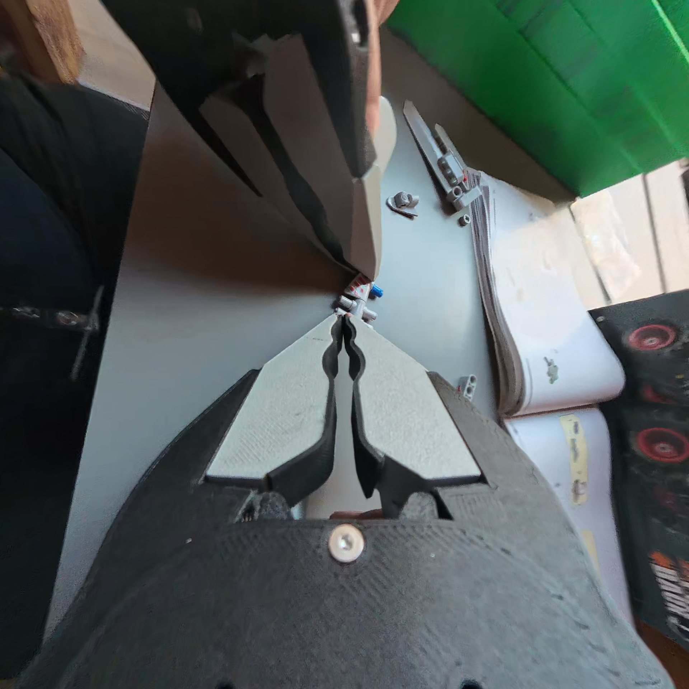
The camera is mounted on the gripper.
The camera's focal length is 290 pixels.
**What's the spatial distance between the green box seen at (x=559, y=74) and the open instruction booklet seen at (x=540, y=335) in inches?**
~7.7 inches

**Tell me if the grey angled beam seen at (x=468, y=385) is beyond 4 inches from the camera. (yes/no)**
yes

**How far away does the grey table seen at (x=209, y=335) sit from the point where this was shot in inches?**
~5.1 inches

